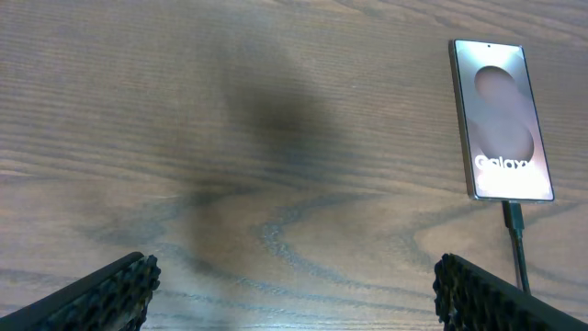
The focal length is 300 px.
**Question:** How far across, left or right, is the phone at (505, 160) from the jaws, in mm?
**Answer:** 192 mm right

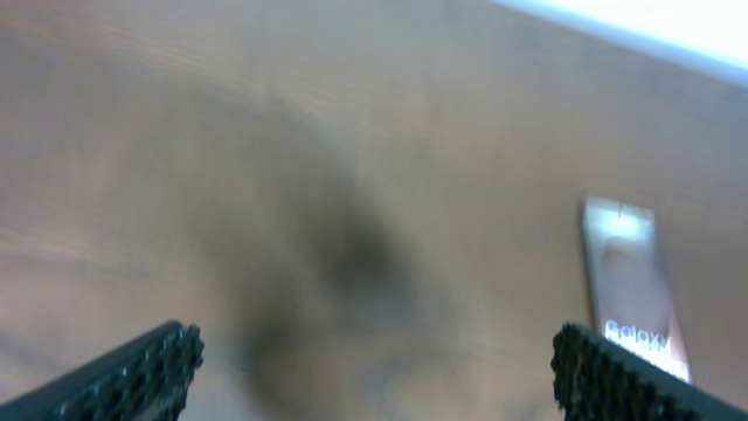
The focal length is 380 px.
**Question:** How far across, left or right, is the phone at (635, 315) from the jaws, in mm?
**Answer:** 224 mm right

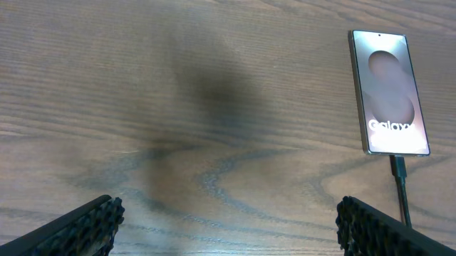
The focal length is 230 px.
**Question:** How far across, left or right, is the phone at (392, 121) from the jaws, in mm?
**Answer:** 193 mm right

